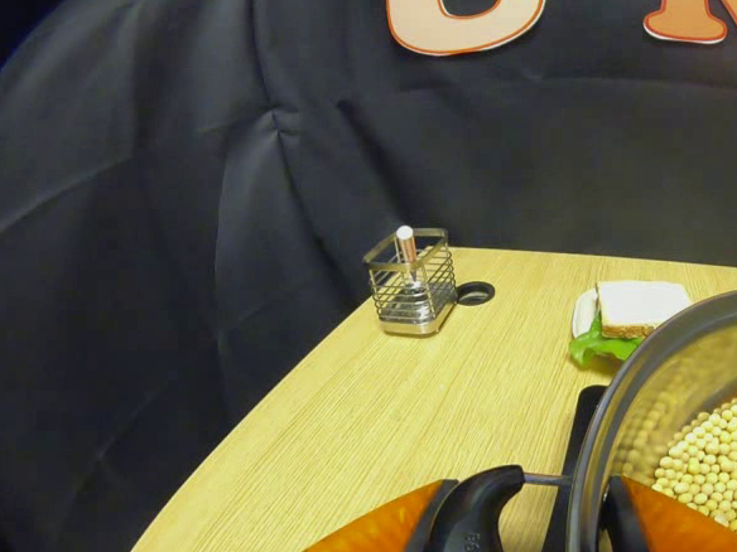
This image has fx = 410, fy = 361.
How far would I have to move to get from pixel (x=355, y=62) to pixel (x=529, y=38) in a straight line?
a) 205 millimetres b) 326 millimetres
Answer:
b) 326 millimetres
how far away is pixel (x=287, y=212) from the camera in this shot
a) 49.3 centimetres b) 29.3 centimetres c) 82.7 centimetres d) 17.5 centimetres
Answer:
c) 82.7 centimetres
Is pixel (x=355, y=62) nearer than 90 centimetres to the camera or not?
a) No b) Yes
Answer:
b) Yes
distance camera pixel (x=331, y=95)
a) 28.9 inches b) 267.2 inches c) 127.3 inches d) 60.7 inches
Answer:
a) 28.9 inches
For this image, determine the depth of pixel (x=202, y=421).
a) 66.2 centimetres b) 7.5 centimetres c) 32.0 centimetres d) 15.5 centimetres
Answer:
a) 66.2 centimetres
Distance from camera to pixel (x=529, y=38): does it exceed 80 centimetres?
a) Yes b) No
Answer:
b) No
